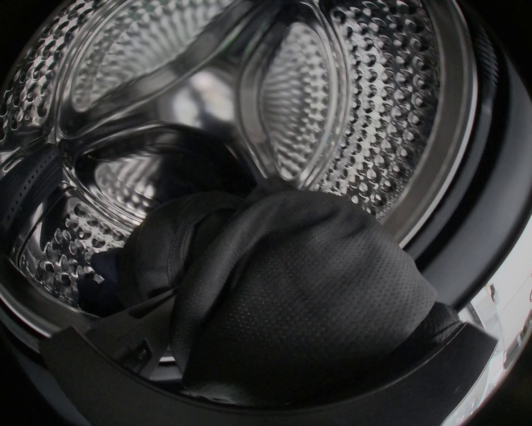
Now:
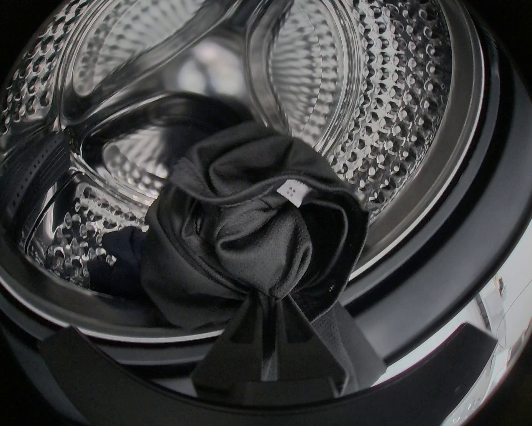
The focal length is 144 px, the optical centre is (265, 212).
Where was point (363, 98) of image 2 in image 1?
[349, 130]
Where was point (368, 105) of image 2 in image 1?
[353, 136]
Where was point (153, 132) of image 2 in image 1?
[145, 157]
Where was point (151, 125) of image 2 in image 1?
[144, 152]
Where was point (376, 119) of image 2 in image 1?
[360, 150]
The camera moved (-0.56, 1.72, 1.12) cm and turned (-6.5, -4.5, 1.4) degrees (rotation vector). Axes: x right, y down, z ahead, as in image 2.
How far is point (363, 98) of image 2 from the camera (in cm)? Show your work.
In image 1: (349, 130)
Lens distortion: too large to triangulate
Depth by eye ≈ 18.6 cm
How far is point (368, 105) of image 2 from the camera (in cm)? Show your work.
In image 1: (353, 136)
Lens distortion: too large to triangulate
Depth by eye ≈ 18.4 cm
